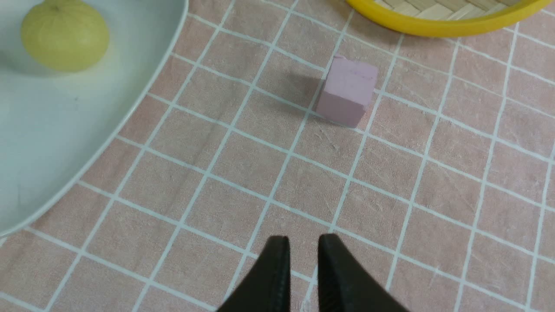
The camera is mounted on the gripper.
the pink cube located at (x=345, y=96) width estimate: 1.4 inches
the pink cube located at (x=345, y=96) depth estimate: 10.8 inches
